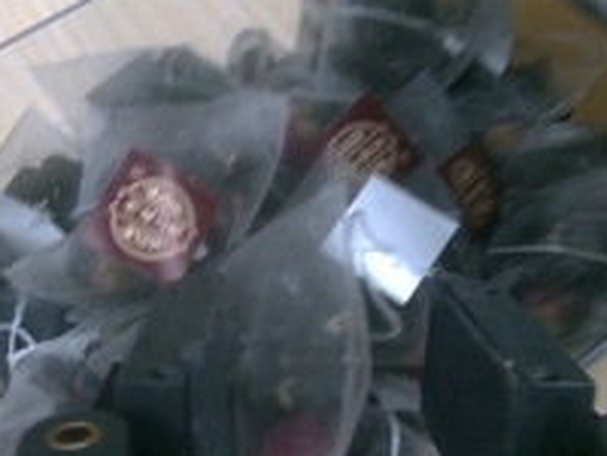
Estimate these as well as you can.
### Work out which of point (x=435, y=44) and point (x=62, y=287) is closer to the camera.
Point (x=62, y=287)

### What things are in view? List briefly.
Sheer tea bags, red and gold tags, a white tag, strings, dark gripper fingers

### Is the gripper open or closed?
It's open

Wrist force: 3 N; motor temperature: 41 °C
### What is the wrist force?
The wrist force is 3 N.

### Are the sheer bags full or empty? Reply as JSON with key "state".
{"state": "full"}

